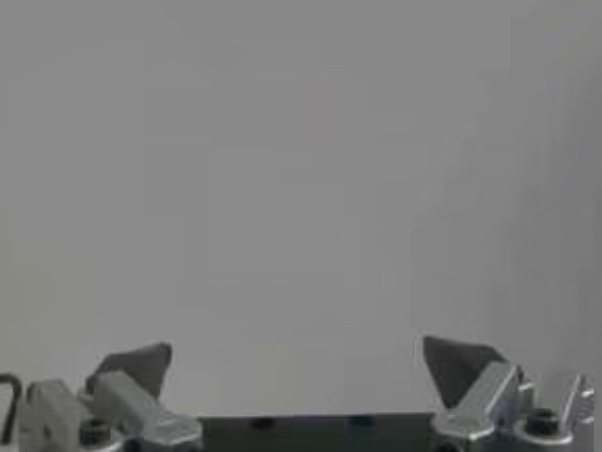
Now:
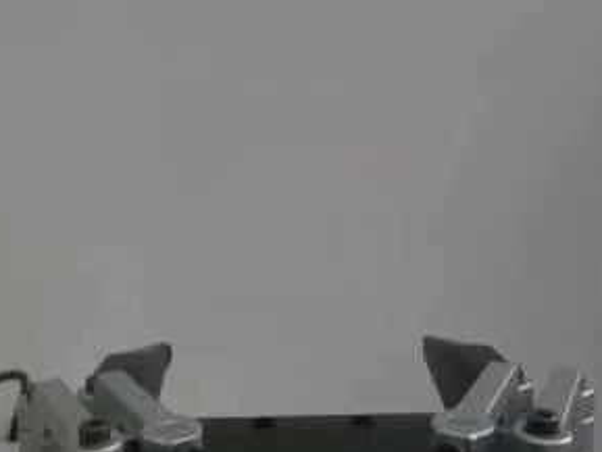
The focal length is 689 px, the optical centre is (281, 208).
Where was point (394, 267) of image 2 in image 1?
[377, 270]
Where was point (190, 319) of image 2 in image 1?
[185, 320]
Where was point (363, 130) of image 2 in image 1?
[345, 137]
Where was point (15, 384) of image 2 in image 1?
[8, 387]
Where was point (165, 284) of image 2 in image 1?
[153, 289]
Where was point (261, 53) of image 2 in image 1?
[245, 62]
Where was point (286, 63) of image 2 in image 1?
[270, 72]
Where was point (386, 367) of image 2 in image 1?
[370, 368]
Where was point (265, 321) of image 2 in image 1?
[251, 324]
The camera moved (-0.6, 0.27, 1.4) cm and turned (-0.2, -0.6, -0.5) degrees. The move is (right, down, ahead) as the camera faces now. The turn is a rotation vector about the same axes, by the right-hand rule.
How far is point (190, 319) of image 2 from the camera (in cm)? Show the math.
In image 1: (185, 320)
Lens distortion: small
Without the rotation = (185, 320) rotated by (0.2, 0.6, 0.5) degrees = (191, 317)
Parallax in y = 317 − 319 = -2 px, too small to triangulate
Estimated depth ≈ 53.0 cm
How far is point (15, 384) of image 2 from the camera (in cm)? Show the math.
In image 1: (8, 387)
Lens distortion: small
Without the rotation = (8, 387) rotated by (0.2, 0.6, 0.5) degrees = (15, 381)
Parallax in y = 381 − 384 = -3 px, too small to triangulate
Estimated depth ≈ 51.9 cm
